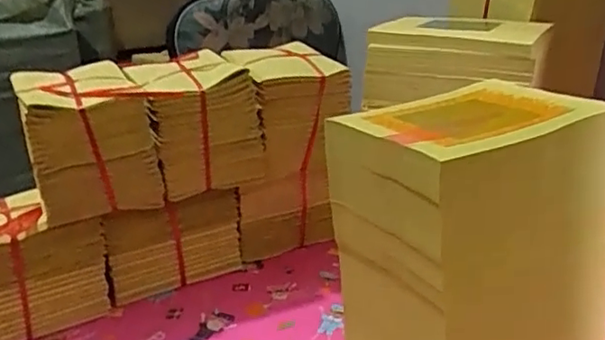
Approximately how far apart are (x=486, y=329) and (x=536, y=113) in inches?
8.02

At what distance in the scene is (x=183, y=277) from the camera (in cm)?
79.9

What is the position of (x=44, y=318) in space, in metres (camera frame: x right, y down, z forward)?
(-0.280, 0.163, 0.711)

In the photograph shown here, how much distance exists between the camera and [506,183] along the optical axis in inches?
19.10

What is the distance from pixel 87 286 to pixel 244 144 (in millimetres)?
240

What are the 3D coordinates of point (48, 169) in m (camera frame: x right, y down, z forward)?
(-0.258, -0.001, 0.663)

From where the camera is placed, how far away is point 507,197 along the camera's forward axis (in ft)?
1.617

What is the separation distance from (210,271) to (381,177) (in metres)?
0.366

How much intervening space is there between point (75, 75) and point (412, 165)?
437 mm

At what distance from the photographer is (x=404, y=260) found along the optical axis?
0.515 metres

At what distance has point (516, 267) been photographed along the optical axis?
52.7 cm

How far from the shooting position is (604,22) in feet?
3.300

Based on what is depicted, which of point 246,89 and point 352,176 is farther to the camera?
point 246,89

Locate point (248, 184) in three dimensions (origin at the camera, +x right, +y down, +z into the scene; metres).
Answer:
(-0.066, 0.018, 0.781)

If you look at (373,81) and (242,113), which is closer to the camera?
(242,113)

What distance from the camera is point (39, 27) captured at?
2121 millimetres

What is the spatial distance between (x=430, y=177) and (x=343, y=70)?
0.341 metres

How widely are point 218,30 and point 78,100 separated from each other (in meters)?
0.850

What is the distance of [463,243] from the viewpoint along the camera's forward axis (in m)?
0.496

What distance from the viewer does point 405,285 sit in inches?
21.11

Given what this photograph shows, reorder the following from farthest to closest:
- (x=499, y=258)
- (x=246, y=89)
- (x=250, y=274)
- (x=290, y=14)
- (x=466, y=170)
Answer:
1. (x=290, y=14)
2. (x=250, y=274)
3. (x=246, y=89)
4. (x=499, y=258)
5. (x=466, y=170)

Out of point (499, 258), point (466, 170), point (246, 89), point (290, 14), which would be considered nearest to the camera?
point (466, 170)

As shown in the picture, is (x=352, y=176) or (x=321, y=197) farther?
(x=321, y=197)
